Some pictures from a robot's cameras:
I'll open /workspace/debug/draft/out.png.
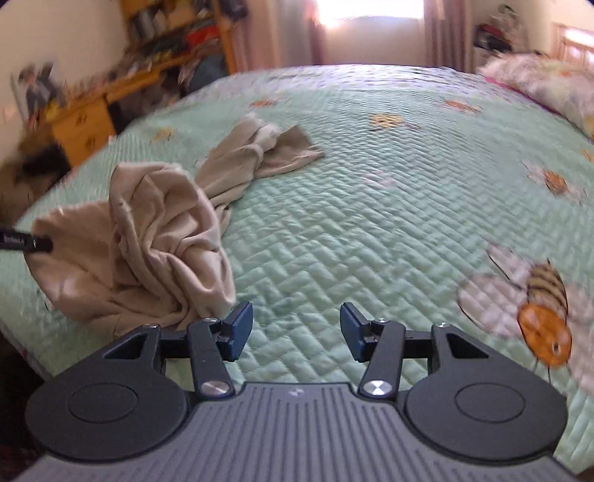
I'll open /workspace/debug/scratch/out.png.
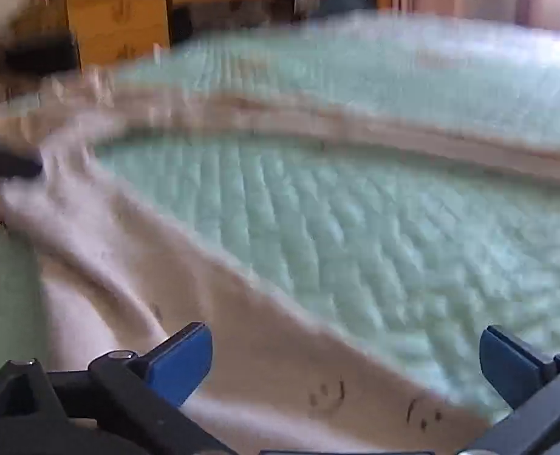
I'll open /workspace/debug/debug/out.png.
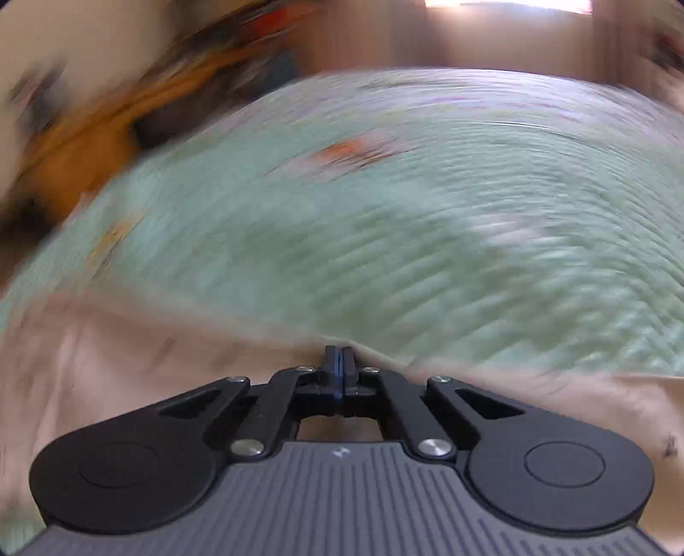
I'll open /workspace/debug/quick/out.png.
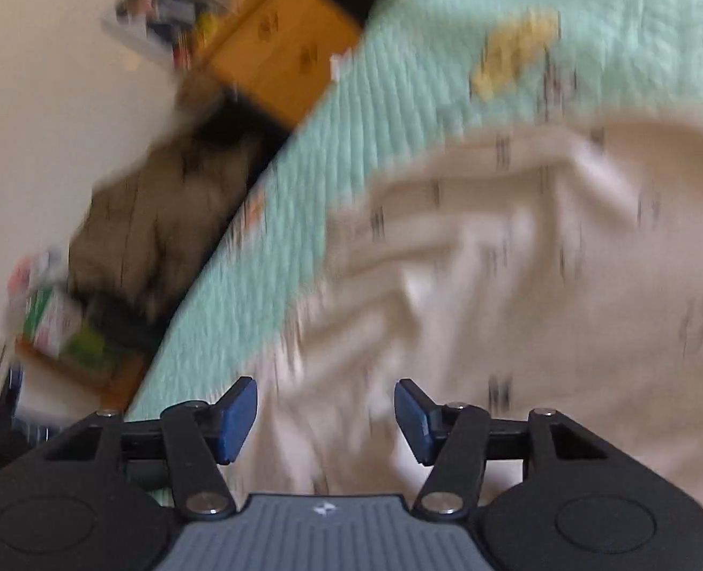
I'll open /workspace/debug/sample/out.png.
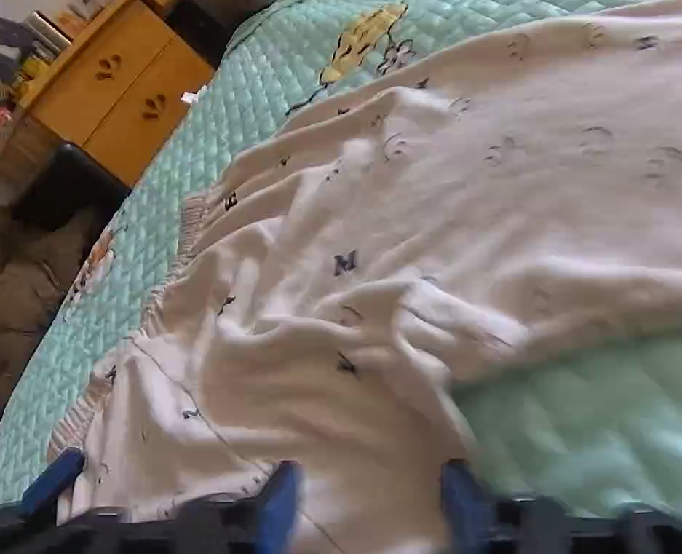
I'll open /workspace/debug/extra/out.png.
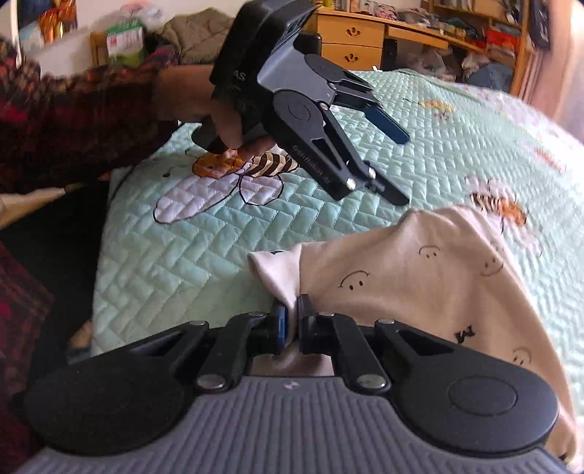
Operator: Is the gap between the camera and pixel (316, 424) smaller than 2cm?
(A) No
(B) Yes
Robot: (A) No
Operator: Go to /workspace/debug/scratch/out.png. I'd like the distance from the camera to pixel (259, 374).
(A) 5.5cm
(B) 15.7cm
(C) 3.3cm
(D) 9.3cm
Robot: (B) 15.7cm
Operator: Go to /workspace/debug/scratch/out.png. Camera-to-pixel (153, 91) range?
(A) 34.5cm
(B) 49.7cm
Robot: (B) 49.7cm
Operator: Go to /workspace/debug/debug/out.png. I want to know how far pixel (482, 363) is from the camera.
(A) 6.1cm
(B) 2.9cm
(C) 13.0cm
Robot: (C) 13.0cm
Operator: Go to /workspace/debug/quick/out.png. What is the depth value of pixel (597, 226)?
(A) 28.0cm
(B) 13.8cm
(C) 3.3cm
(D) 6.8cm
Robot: (B) 13.8cm
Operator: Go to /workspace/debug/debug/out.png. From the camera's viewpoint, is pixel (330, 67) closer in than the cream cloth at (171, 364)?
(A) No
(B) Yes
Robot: (A) No
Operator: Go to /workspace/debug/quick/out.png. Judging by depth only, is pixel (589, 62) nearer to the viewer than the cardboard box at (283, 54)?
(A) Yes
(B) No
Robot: (A) Yes
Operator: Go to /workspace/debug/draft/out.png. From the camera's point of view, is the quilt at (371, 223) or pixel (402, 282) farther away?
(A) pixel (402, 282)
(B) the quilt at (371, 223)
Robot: (B) the quilt at (371, 223)
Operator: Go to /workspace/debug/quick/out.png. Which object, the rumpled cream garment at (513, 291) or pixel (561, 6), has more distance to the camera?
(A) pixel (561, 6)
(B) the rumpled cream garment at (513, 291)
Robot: (A) pixel (561, 6)
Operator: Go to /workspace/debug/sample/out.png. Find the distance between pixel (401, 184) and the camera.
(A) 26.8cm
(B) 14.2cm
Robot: (A) 26.8cm
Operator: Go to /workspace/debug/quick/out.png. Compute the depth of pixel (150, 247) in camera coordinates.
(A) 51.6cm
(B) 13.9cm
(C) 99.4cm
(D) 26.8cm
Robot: (C) 99.4cm
